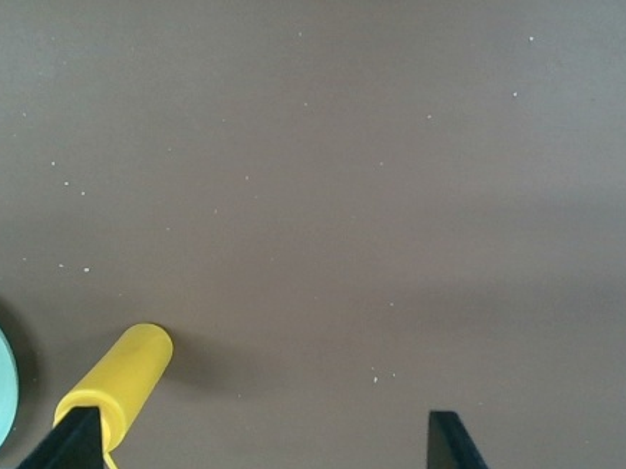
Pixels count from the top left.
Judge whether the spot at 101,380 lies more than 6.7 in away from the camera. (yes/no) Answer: yes
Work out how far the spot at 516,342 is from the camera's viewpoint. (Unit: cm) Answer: 49.8 cm
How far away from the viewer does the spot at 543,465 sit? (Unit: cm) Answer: 52.3 cm
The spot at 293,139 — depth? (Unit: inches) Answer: 18.2 in
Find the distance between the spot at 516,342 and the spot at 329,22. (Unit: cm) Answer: 32.0 cm
